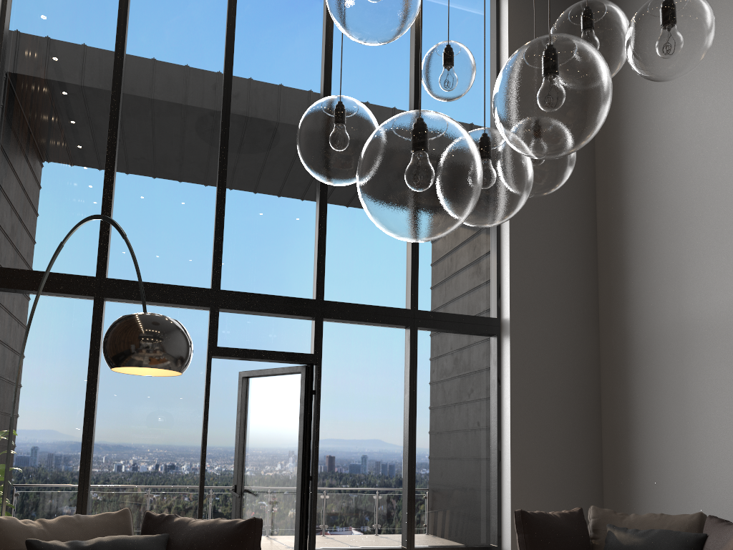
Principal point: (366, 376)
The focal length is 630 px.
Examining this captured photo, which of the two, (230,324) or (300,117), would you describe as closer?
(230,324)

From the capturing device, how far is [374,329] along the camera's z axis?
551 cm

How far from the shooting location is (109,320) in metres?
4.85

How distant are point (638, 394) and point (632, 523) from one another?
1.37 m

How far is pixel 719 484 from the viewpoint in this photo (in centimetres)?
453

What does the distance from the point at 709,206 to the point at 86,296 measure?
4771 mm

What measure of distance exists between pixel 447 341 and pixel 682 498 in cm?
230

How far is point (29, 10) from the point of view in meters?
4.94

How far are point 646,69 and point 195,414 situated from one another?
13.7ft

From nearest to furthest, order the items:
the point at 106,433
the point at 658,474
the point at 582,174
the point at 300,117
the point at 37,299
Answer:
the point at 37,299 < the point at 106,433 < the point at 658,474 < the point at 300,117 < the point at 582,174

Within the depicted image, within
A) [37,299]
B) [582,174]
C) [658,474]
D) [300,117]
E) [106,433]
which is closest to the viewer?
[37,299]

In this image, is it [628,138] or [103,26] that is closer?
[103,26]

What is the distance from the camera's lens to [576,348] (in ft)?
19.1

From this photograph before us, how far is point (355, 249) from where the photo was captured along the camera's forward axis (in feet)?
18.2

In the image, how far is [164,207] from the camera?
5.08m

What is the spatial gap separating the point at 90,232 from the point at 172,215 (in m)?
0.64

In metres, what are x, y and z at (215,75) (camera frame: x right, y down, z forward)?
(-1.28, -2.57, 5.34)

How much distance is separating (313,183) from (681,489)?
3927mm

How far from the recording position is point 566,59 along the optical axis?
1.19 m

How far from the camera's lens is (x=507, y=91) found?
125 centimetres

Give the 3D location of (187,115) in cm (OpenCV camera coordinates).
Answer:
(-150, -218, 523)

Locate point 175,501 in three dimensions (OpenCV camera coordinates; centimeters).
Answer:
(-147, 96, 484)

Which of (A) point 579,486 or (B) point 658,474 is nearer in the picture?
(B) point 658,474
